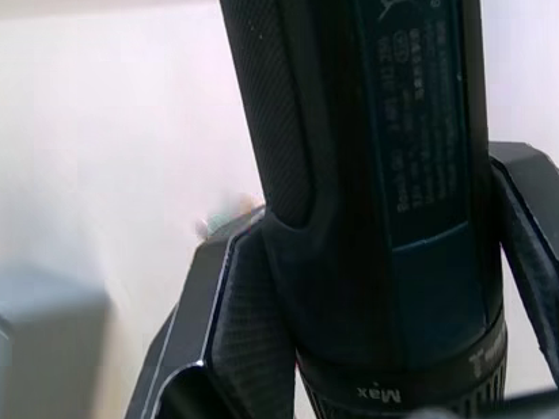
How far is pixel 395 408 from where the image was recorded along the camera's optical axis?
7.7 cm

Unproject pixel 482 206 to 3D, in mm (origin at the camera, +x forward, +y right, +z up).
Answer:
(69, 27, 0)

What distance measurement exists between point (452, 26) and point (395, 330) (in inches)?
1.58

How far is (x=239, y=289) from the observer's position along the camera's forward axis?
0.071 meters

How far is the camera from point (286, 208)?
6.9cm

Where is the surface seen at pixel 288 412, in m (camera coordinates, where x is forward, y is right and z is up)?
(0.077, 0.001, -0.029)

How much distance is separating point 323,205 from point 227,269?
17 millimetres

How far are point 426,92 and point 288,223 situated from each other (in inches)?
0.96

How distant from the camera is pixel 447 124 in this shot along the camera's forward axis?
62 millimetres

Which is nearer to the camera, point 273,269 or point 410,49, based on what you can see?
point 410,49

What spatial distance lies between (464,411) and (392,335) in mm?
18

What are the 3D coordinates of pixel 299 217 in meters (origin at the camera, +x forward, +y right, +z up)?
(0.068, 0.003, -0.001)

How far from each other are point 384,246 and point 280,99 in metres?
0.022

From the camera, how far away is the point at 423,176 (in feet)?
0.205

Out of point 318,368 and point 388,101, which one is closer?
point 388,101

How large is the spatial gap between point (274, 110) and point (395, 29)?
1.7 cm

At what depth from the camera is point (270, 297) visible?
80 mm

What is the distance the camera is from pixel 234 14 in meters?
0.061

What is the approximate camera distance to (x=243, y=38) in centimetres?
6.1

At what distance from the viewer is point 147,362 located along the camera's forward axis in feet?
0.220
